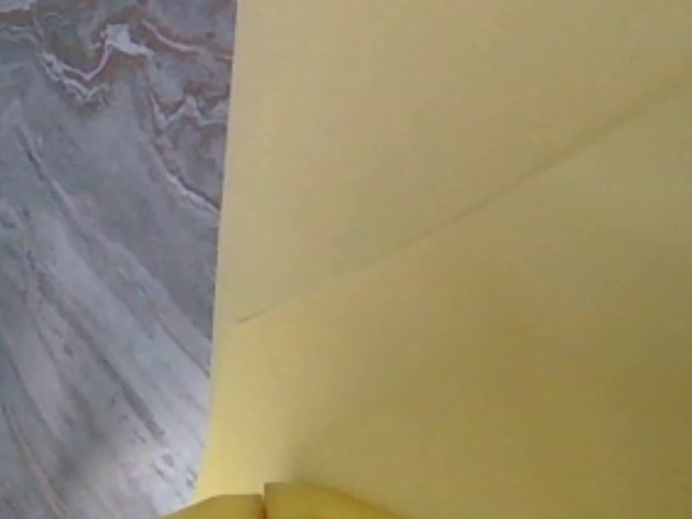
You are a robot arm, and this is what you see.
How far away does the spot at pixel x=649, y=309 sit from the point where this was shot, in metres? Roughly 0.065 metres.
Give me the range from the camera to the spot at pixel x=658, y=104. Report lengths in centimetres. Estimated at 6.1 centimetres.
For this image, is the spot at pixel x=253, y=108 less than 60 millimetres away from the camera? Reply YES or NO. NO
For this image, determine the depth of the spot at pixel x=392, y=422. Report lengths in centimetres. I'd estimate 8.5 centimetres.
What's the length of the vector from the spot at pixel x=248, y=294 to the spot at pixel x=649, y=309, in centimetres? Around 4.5 centimetres, point to point.
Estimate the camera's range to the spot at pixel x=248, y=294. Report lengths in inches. Looks like 3.9 inches.
